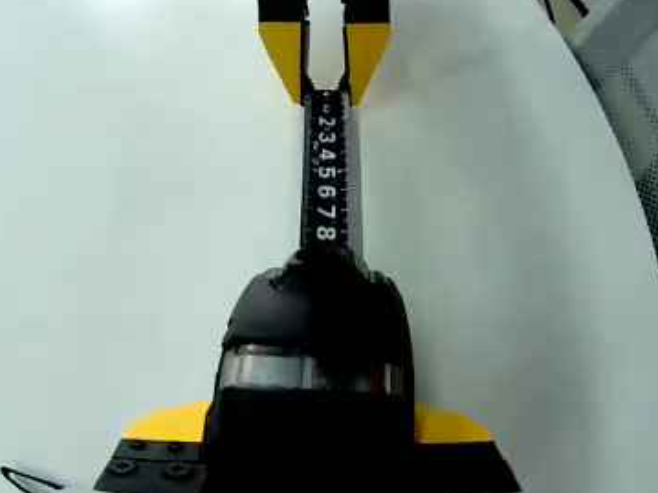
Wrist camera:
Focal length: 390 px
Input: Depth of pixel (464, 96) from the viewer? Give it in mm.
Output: approx. 205 millimeters
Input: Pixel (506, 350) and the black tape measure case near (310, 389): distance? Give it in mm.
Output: approx. 117 millimeters
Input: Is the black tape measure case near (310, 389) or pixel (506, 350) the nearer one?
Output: the black tape measure case near (310, 389)
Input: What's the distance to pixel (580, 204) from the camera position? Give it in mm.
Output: approx. 177 millimeters
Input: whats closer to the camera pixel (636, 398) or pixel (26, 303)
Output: pixel (636, 398)
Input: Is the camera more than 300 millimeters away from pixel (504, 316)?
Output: no
